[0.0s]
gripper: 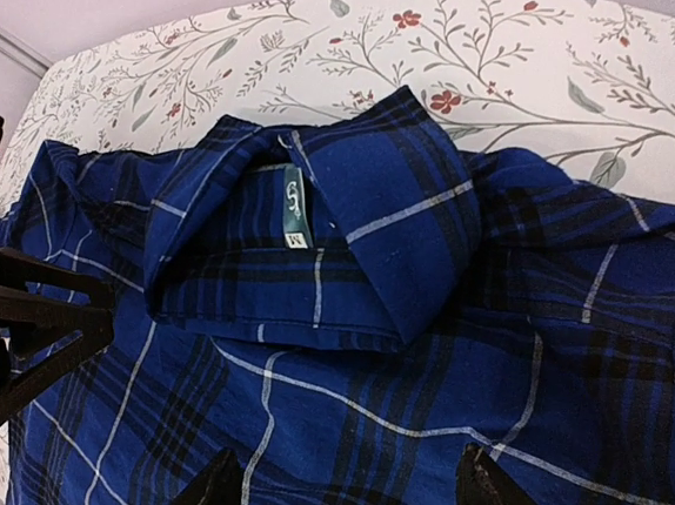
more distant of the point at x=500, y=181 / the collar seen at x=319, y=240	The collar seen at x=319, y=240.
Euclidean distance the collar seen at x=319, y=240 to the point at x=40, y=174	11.0 inches.
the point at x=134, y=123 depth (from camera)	12.0 inches.
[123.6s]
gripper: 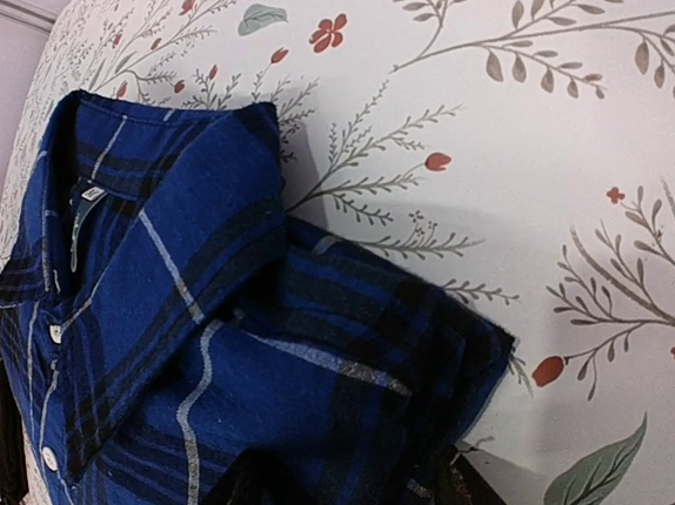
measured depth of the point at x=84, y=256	5.8 inches.
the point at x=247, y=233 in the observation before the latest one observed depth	7.7 inches.
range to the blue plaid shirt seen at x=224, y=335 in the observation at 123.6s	3.8 inches.
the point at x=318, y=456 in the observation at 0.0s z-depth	6.1 inches.
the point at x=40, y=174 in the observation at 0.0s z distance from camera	11.0 inches.
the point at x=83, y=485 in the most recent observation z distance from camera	4.8 inches.
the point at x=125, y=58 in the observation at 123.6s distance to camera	9.3 inches.
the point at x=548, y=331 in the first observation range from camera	5.0 inches.
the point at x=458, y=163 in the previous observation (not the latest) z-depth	5.4 inches.
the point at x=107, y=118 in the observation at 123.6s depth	6.3 inches.
